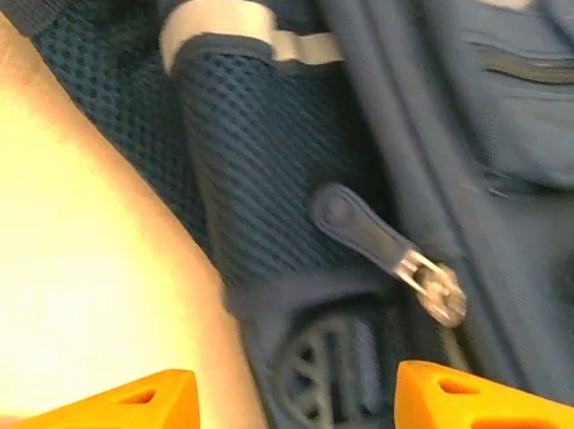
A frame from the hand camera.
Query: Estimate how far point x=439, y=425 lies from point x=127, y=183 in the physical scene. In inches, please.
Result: 5.0 inches
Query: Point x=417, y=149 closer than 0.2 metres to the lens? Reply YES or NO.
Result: YES
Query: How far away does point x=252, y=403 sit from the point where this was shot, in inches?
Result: 7.2 inches
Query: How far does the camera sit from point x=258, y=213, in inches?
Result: 5.4 inches
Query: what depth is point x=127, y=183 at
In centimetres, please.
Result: 16.9 centimetres
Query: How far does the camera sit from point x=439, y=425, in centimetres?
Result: 6.9 centimetres
